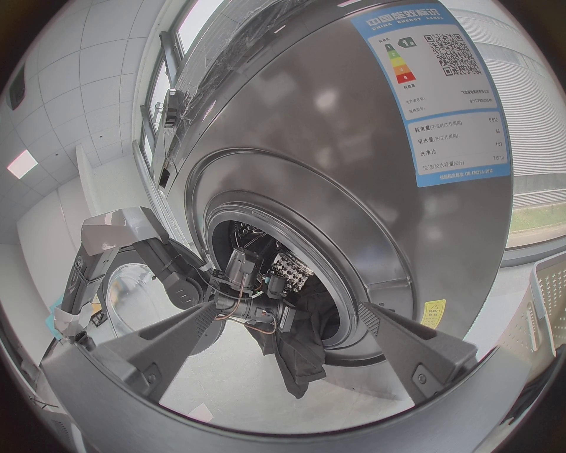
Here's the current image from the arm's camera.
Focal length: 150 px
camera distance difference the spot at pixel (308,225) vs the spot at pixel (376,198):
2.1 inches
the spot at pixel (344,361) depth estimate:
8.7 inches
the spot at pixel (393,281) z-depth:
4.3 inches
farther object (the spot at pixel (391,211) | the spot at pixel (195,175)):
the spot at pixel (195,175)
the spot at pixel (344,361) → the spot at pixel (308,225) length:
11.3 inches
